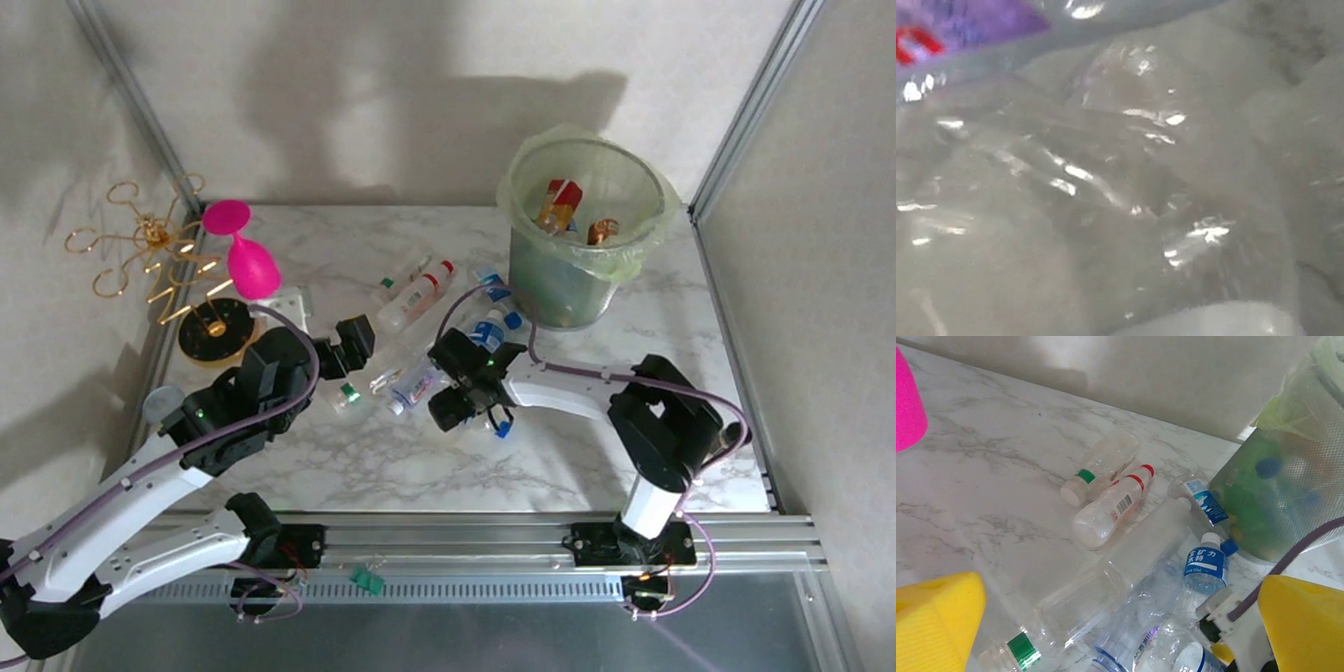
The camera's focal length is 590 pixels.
What's the depth to the spot at (1141, 165), in mm? Use a full sentence.
Answer:
Relative to the camera, the spot at (1141, 165) sits at a depth of 114 millimeters.
Checking: how far is the spot at (1262, 166) from my camera right now, in mm? Use a full sentence.
Answer:
The spot at (1262, 166) has a depth from the camera of 113 millimeters.
What's the z-distance of the spot at (1056, 72) from the camera, in mm? Use a full sentence.
Answer:
The spot at (1056, 72) has a depth from the camera of 117 millimeters.
